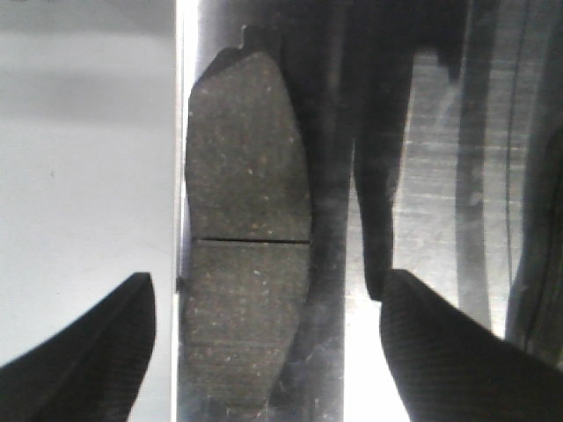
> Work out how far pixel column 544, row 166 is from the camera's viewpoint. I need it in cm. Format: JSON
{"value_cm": 13.0}
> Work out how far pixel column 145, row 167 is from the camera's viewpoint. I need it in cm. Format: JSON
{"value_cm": 86.0}
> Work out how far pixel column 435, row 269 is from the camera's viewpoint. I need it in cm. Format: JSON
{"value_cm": 14.0}
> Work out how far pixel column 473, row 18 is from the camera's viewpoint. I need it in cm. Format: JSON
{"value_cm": 12.8}
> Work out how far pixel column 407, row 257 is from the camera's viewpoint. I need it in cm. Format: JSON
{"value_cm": 14.0}
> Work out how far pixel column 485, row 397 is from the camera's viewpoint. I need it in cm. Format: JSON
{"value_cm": 7.1}
